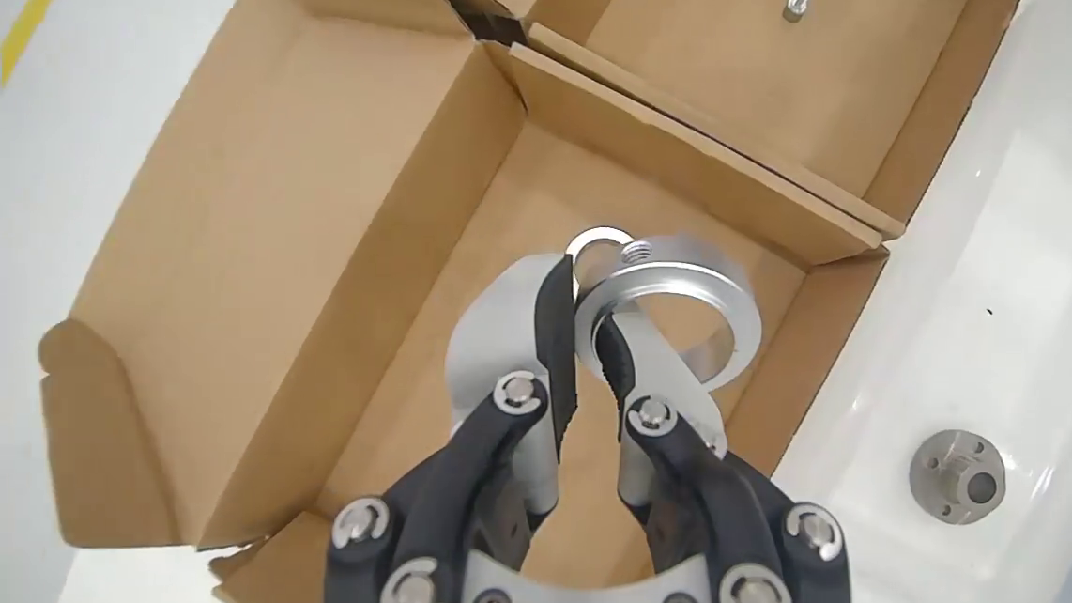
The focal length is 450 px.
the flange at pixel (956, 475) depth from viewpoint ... 24 cm
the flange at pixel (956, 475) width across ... 5 cm
